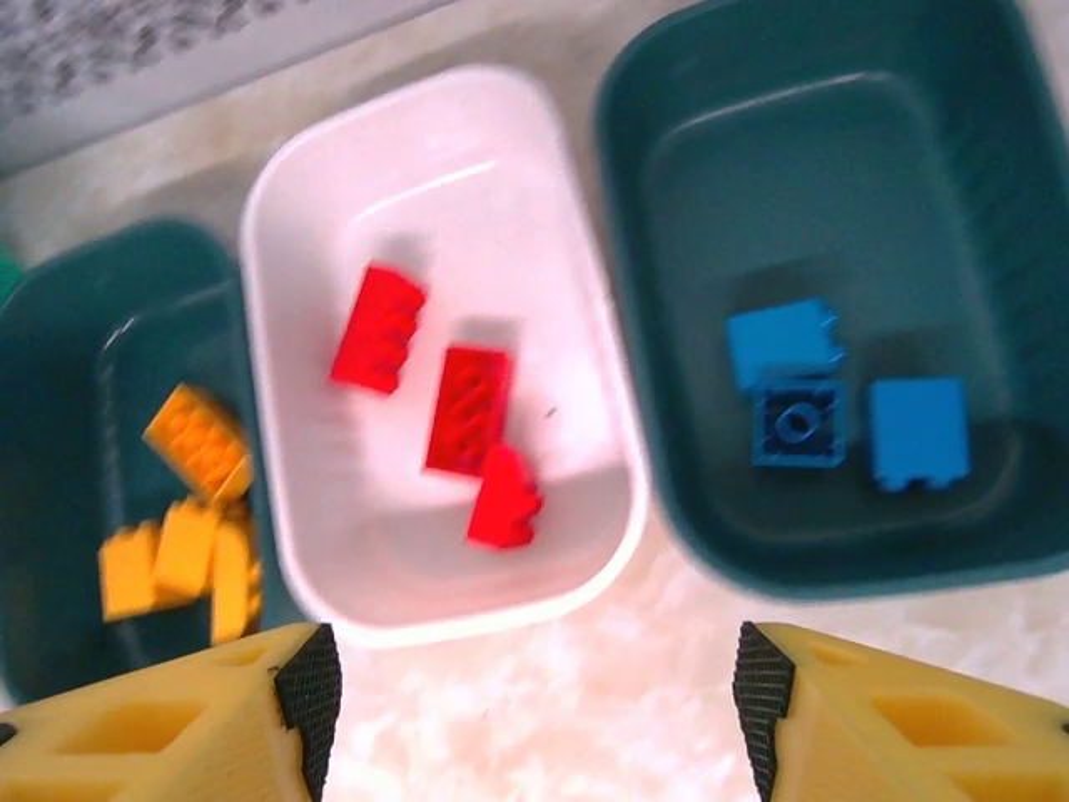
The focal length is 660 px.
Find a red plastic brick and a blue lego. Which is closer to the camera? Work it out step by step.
Red plastic brick: pixel (476, 375), depth ≈ 31.9 cm
Blue lego: pixel (919, 413), depth ≈ 25.6 cm
Compare the depths: 25.6 < 31.9
Closer: blue lego
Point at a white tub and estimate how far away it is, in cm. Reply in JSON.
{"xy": [443, 179], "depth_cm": 35.8}
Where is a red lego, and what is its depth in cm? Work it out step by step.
Location: (385, 321)
Endpoints: (362, 384), (399, 273)
Span in pixels = √((399 - 362)² + (384 - 273)²) = 117 px
True span ≈ 5.9 cm
Distance from the camera = focal length · true span / span in pixels = 660 · 5.9 / 117 = 33.3 cm
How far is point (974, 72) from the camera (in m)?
0.27
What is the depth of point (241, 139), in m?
0.41
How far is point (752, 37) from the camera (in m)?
0.29
